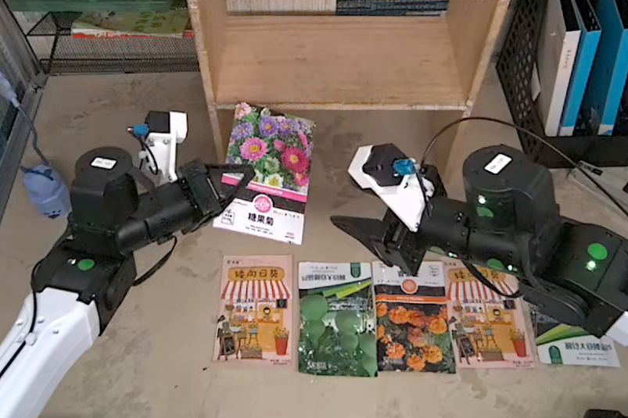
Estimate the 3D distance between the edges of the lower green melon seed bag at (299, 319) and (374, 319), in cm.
11.3
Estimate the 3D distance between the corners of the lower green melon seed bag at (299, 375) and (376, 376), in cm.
11.1
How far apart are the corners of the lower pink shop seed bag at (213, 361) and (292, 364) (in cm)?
11.6
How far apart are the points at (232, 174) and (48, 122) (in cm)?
57.2
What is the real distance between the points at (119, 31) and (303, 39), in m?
0.31
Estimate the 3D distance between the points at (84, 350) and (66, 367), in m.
0.02
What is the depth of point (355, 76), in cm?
91.8
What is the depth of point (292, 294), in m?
0.92
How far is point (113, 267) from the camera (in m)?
0.58
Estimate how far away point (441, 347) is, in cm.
86.4
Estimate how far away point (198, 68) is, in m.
0.83
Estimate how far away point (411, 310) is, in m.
0.90
